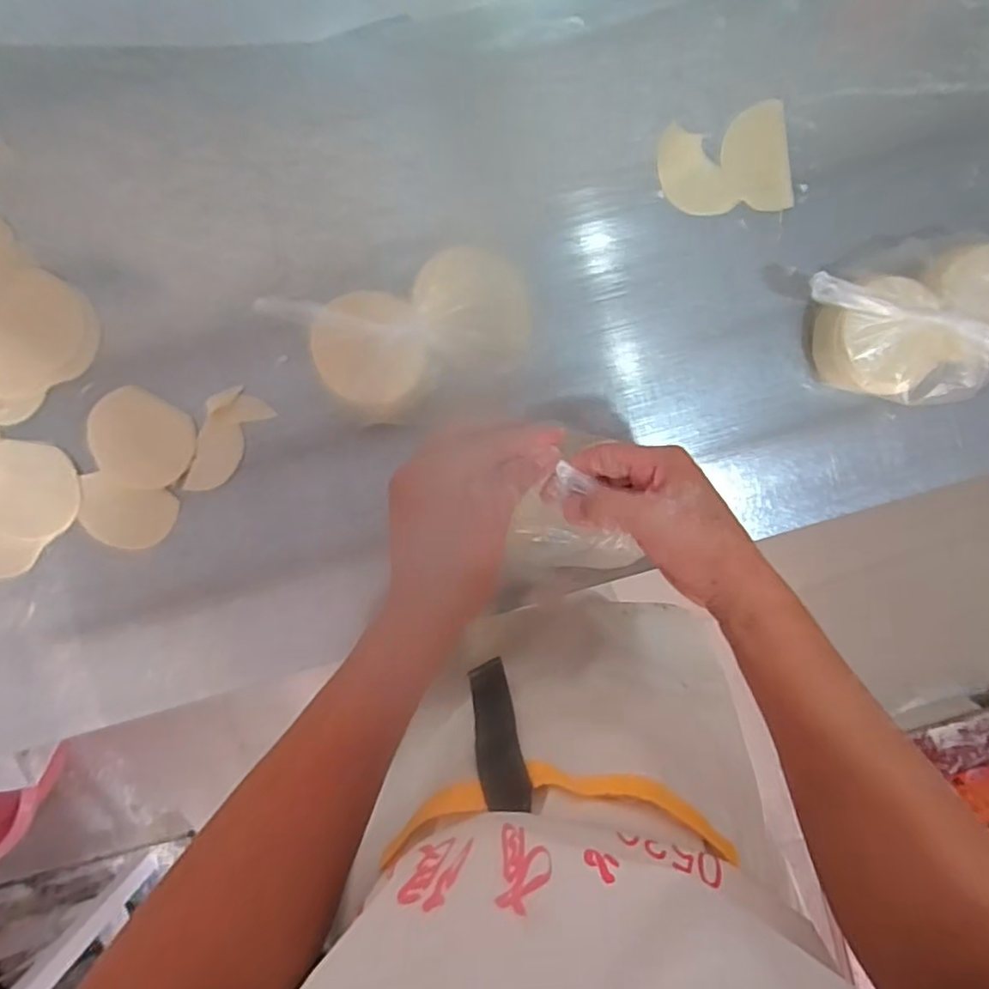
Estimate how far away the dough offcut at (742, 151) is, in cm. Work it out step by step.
Endpoints: (656, 162), (790, 162)
Physical size: about 11.2 cm
Size in pixels = 790 - 656 = 134 px
Focal length: about 620 px
Distance = focal length * physical size / size in pixels = 620 * 11.2 / 134 = 51.8 cm
